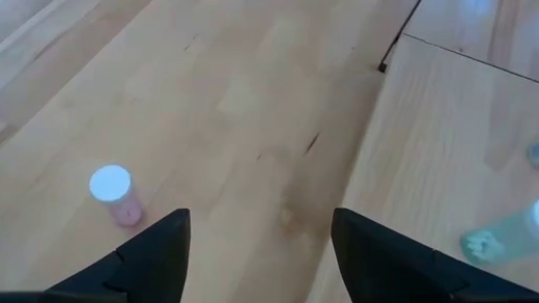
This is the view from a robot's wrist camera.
> In image pixels, stepping by dx = x of the bottle at pixel (519, 237) minus x of the white cap at pixel (112, 178) moves you which way, right or left?
Options: right | left
right
> If a scanner bar swept this photo starting at its right side, which would it pass over later, the bottle at pixel (519, 237) or the white cap at pixel (112, 178)?
Options: the bottle | the white cap
the white cap
> Sliding a ruler held flat across the picture from its bottom edge upward, which of the bottle at pixel (519, 237) or the white cap at pixel (112, 178) does the ruler reach first?
Options: the white cap | the bottle
the bottle
